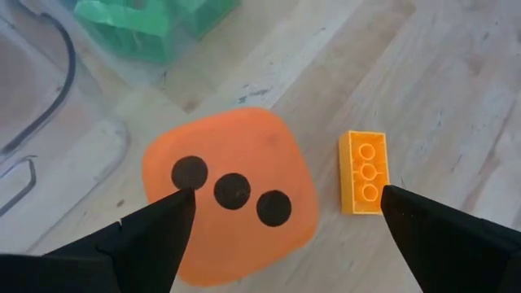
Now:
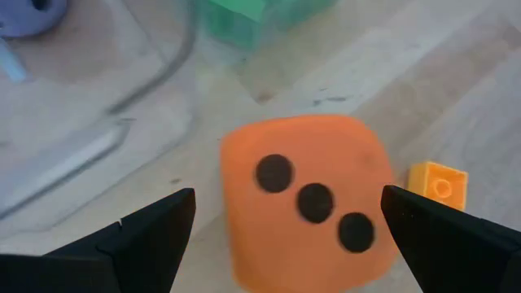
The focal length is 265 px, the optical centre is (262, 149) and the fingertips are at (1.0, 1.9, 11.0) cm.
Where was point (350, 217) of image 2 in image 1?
[267, 196]
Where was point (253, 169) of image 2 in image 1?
[169, 174]
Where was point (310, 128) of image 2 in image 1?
[215, 125]
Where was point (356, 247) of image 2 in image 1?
[277, 221]
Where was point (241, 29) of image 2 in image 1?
[152, 46]
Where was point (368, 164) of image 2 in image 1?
[273, 145]
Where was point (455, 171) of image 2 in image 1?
[374, 134]
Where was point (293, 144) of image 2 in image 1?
[203, 143]
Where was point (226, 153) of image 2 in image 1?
[145, 165]
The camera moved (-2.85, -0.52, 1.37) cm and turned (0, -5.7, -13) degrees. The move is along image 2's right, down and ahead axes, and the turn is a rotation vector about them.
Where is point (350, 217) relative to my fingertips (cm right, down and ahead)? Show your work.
In image 1: (267, 196)
Lens distortion: small
Without the rotation = (267, 196) rotated by (0, 5.7, 13) degrees = (282, 199)
Shift in x = 282 - 350 = -68 px
Pixels from centre = 282 - 262 = 20 px
Depth = (focal length * move right - pixels from centre * move ahead) / shift = (265 * (-2.85) - 20 * 1.37) / (-68) = (-755.25 - 27.4) / (-68) = -782.65 / (-68) = 11.5 cm
Right of the camera = (x - centre x) * depth / focal length = (350 - 262) * 11.5 / 265 = 3.8 cm
Down from the camera = (y - centre y) * depth / focal length = (217 - 149) * 11.5 / 265 = 3.0 cm
Offset = (right, down, depth) - fingertips = (3.8, 3.0, 11.5) - (1.0, 1.9, 11.0) = (2.8, 1.1, 0.5) cm
Between the fingers? maybe
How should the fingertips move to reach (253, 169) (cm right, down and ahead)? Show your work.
In image 1: (169, 174)
Lens distortion: small
Without the rotation = (169, 174) rotated by (0, 5.7, 13) degrees = (194, 155)
Shift in x = 194 - 253 = -59 px
Pixels from centre = 194 - 262 = -68 px
Depth = (focal length * move right - pixels from centre * move ahead) / shift = (265 * (-2.85) - (-68) * 1.37) / (-59) = (-755.25 - (-93.16)) / (-59) = -662.09 / (-59) = 11.2 cm
Right of the camera = (x - centre x) * depth / focal length = (253 - 262) * 11.2 / 265 = -0.4 cm
Down from the camera = (y - centre y) * depth / focal length = (169 - 149) * 11.2 / 265 = 0.8 cm
Offset = (right, down, depth) - fingertips = (-0.4, 0.8, 11.2) - (1.0, 1.9, 11.0) = (-1.4, -1.1, 0.2) cm
Between the fingers? maybe
